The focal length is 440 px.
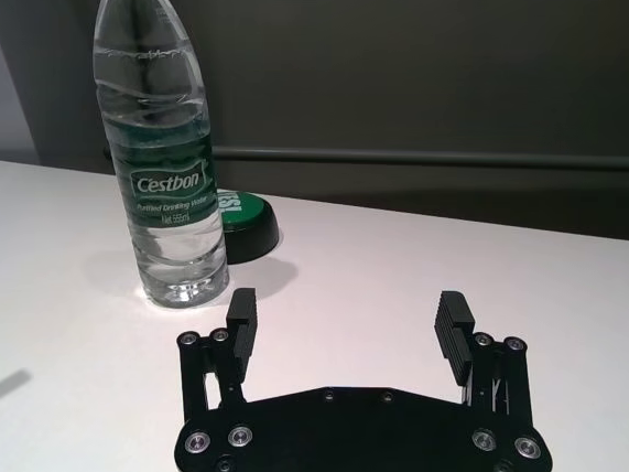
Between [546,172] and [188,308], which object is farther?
[546,172]

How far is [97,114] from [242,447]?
2.483 feet

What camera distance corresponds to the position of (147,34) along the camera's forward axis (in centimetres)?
23.4

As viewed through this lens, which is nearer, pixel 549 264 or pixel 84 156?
pixel 549 264

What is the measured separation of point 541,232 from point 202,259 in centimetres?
31.1

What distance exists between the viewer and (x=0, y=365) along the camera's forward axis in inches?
10.28

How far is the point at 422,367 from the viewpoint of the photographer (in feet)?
0.85

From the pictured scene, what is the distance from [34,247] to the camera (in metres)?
0.39

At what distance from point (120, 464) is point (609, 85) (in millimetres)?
915

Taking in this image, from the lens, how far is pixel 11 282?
34.0cm

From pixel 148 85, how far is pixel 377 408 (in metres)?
0.21

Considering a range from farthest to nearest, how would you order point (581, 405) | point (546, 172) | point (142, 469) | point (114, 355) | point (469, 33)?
point (546, 172), point (469, 33), point (114, 355), point (581, 405), point (142, 469)

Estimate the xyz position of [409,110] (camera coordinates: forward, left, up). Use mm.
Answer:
(840, -183, 240)

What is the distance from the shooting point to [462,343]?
143mm

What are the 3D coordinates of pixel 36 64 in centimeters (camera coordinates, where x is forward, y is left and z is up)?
(58.9, 37.3, 23.0)

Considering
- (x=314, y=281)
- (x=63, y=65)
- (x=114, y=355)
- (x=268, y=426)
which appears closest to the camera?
(x=268, y=426)

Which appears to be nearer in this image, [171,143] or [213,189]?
[171,143]

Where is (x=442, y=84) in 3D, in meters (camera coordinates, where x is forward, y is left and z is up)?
(0.808, -0.237, 0.281)

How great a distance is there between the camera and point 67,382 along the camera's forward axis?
25.0 cm

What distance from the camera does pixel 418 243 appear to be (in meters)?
0.39

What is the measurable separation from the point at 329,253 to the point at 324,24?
57.0 centimetres

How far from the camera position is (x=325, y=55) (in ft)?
2.67

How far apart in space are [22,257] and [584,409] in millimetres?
430
